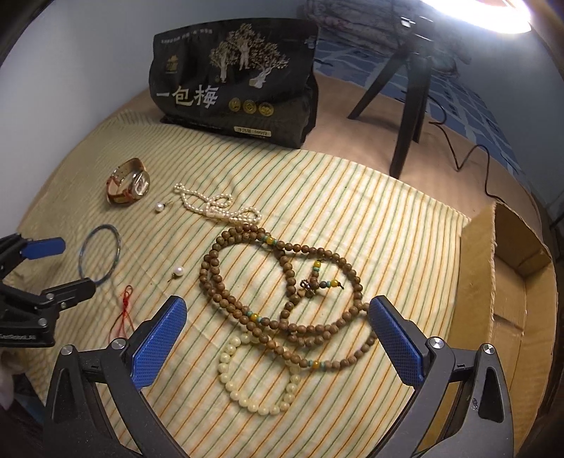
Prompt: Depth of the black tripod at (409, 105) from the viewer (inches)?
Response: roughly 6.9in

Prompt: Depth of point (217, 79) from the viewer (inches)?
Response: roughly 7.8in

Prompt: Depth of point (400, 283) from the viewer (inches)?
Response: roughly 6.3in

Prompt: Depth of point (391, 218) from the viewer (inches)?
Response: roughly 7.5in

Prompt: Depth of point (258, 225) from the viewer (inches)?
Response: roughly 7.4in

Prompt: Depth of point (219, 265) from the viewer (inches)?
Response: roughly 6.7in

